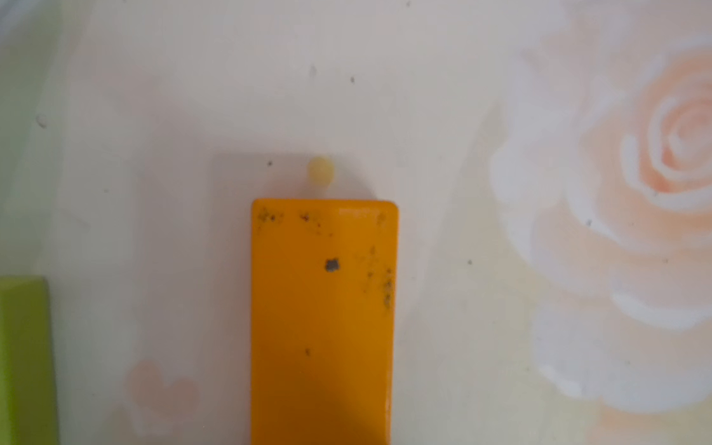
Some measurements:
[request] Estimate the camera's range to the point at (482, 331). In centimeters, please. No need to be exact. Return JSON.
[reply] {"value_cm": 10}
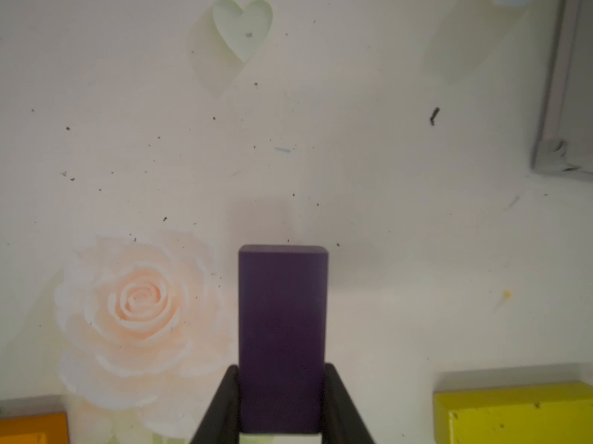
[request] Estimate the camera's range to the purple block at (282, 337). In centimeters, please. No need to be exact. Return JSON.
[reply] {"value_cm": 8}
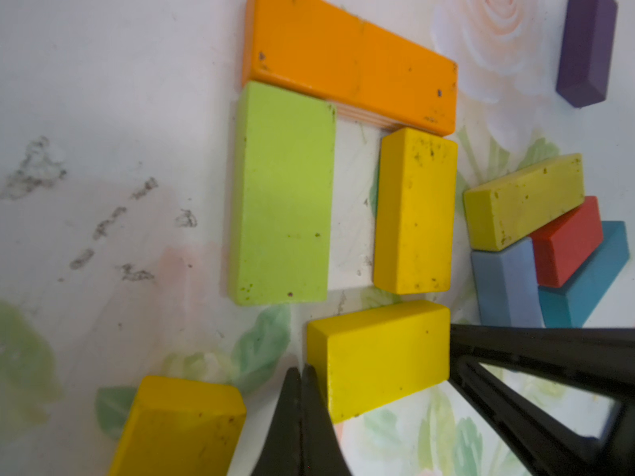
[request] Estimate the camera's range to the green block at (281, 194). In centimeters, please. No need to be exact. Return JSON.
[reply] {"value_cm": 8}
